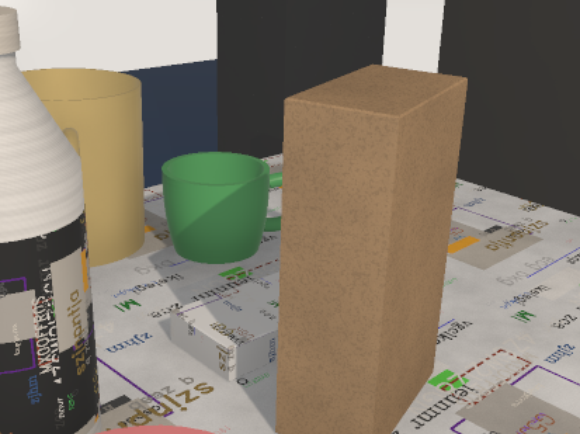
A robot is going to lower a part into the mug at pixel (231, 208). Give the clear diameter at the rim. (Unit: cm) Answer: 6.3
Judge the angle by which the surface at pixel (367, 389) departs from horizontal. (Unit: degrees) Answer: 90
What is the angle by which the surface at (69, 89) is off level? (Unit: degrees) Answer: 89
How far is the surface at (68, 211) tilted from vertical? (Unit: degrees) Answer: 0
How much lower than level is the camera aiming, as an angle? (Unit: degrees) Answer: 22
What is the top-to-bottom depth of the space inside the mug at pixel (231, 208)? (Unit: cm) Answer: 5.4
